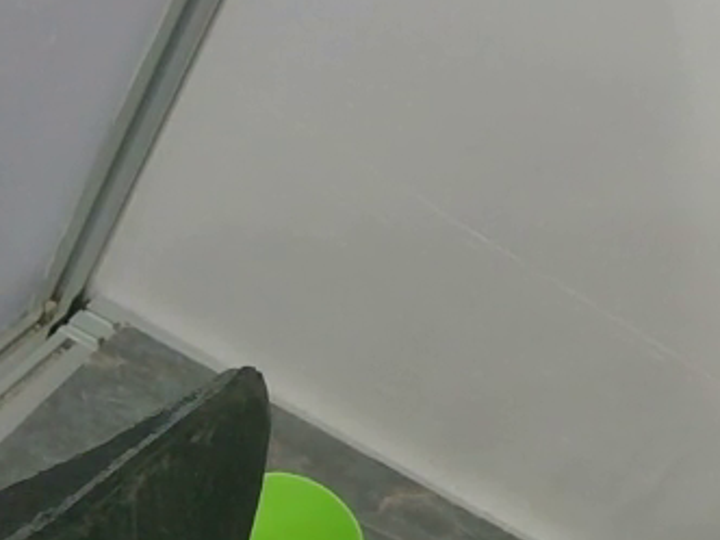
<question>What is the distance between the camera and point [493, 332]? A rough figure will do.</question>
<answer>Approximately 0.86 meters.</answer>
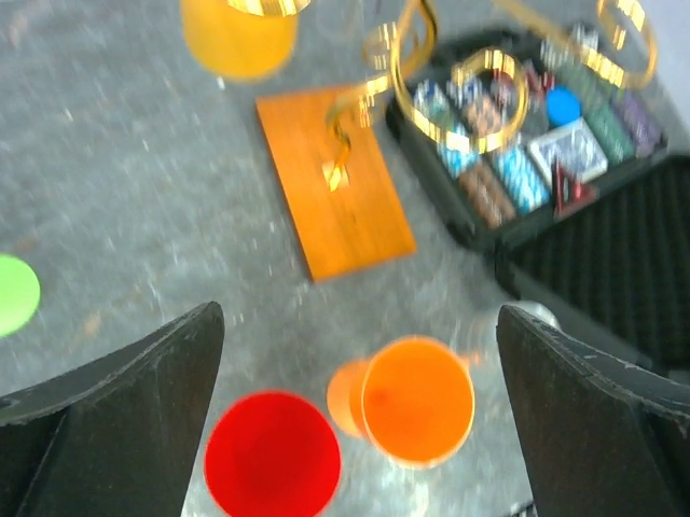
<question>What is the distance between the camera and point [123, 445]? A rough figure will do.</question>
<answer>Approximately 0.09 meters.</answer>
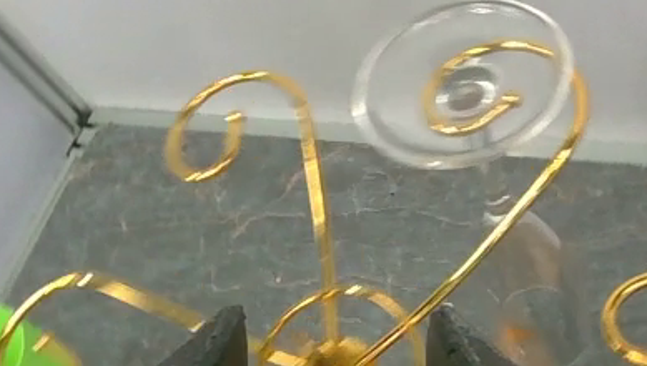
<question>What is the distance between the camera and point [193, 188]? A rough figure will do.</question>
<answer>Approximately 0.74 meters.</answer>
